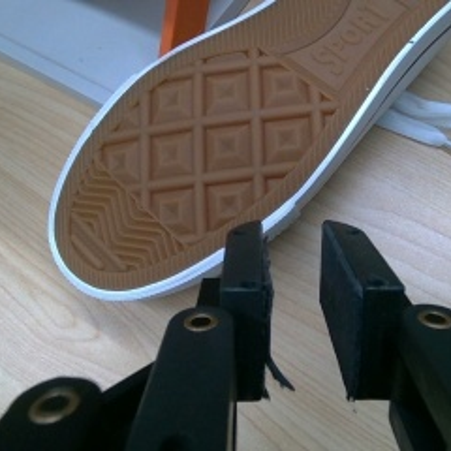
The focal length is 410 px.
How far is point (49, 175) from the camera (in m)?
0.226
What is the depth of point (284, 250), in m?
0.204
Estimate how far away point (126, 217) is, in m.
0.170
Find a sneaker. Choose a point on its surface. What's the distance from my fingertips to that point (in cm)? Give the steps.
Where the fingertips would meet: pixel (290, 249), depth ≈ 11.2 cm
Sneaker: pixel (213, 145), depth ≈ 16.5 cm
Forward = object depth - fingertip depth = 16.5 - 11.2 = 5.3 cm
Right of the fingertips ≈ -2.7 cm
Down from the fingertips ≈ -3.9 cm
Distance = √(forward² + right² + down²) = √(5.3² + (-2.7)² + (-3.9)²) = 7.1 cm
